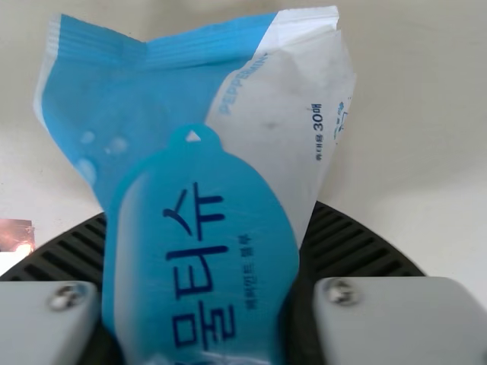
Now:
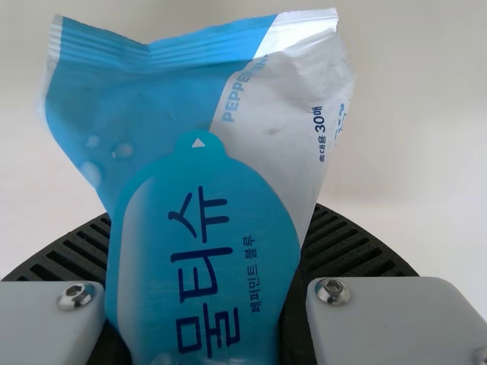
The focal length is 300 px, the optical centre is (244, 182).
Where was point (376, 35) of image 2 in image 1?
out of view
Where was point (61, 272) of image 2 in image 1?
on the gripper
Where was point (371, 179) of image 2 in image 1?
out of view
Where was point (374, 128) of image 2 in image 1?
out of view
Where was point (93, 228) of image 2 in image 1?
on the gripper
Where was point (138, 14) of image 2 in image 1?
out of view
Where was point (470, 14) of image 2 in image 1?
out of view
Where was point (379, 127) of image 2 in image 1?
out of view
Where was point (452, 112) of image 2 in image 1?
out of view
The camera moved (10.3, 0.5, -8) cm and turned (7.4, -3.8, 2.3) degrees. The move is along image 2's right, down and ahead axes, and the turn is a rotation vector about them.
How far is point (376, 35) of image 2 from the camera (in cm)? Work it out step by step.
Same point in image 1: out of view, so can't triangulate
Depth by eye: about 18.9 cm
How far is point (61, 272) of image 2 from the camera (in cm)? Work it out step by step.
Same point in image 1: it moves with the camera, so can't triangulate
Depth by eye: about 7.3 cm
